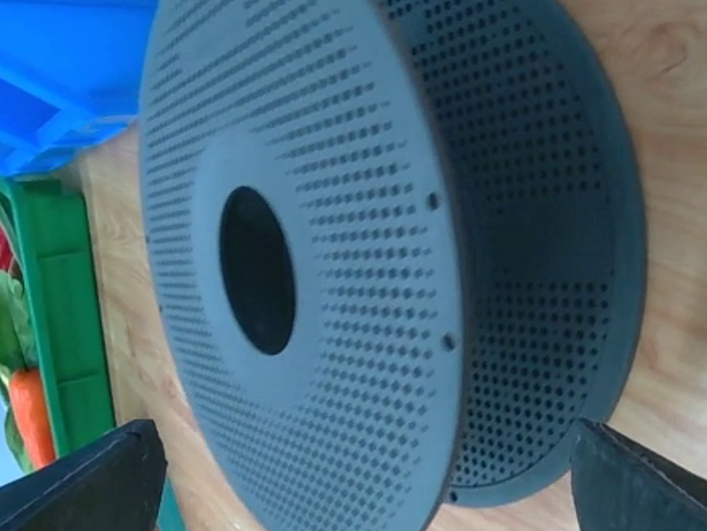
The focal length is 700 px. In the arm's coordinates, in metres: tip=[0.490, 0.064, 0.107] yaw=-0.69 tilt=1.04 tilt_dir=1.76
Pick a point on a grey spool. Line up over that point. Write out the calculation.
Grey spool: pixel (332, 212)
Where the gripper would land: (422, 409)
Error right in the picture ~ -0.035 m
Error up in the picture ~ 0.042 m
Picture right, in the arm's axes = (cos(yaw), sin(yaw)) = (cos(-0.69), sin(-0.69)) = (0.771, -0.637)
Picture up, in the arm's axes = (-sin(yaw), cos(yaw)) = (0.637, 0.771)
Move = error right * picture right + error up * picture up = -0.035 * (0.771, -0.637) + 0.042 * (0.637, 0.771) = (0.000, 0.055) m
Goal = tip + move = (0.490, 0.064) + (0.000, 0.055) = (0.490, 0.119) m
Distance to move = sqrt(0.000**2 + 0.055**2) = 0.055 m
Lined up before moving (within 0.02 m)? 0.055 >= 0.02, so no
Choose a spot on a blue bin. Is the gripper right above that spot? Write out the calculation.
Blue bin: pixel (23, 38)
Where the gripper would land: (422, 409)
Error right in the picture ~ -0.299 m
Error up in the picture ~ 0.115 m
Picture right, in the arm's axes = (cos(yaw), sin(yaw)) = (cos(-0.69), sin(-0.69)) = (0.771, -0.637)
Picture up, in the arm's axes = (-sin(yaw), cos(yaw)) = (0.637, 0.771)
Move = error right * picture right + error up * picture up = -0.299 * (0.771, -0.637) + 0.115 * (0.637, 0.771) = (-0.157, 0.279) m
Goal = tip + move = (0.490, 0.064) + (-0.157, 0.279) = (0.333, 0.343) m
Distance to move = sqrt((-0.157)**2 + 0.279**2) = 0.320 m
Lined up (within 0.02 m)? 0.320 >= 0.02, so no
